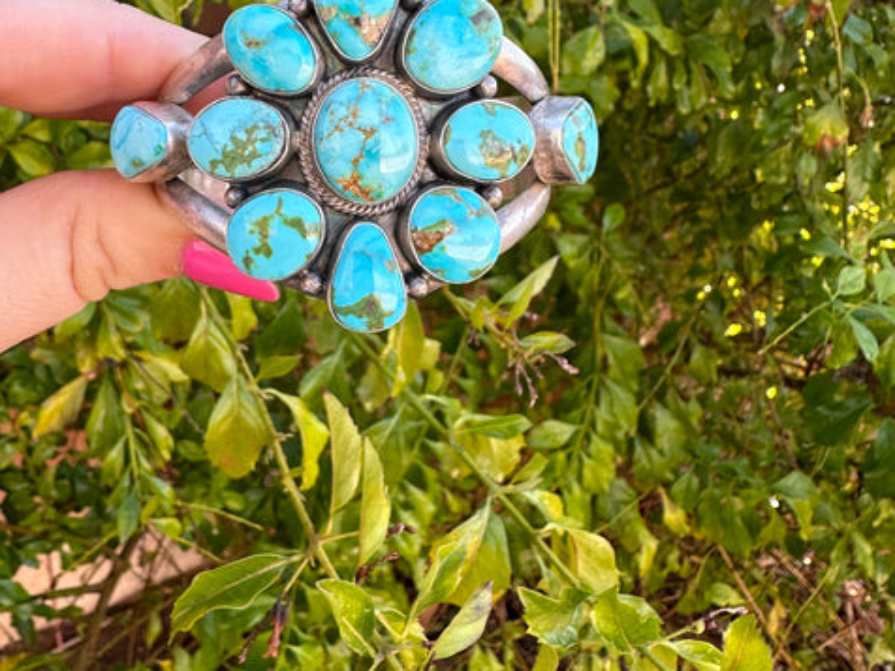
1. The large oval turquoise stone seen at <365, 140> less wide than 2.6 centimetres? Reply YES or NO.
YES
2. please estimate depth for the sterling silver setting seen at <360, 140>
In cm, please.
18
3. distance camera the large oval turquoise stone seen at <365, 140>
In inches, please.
7
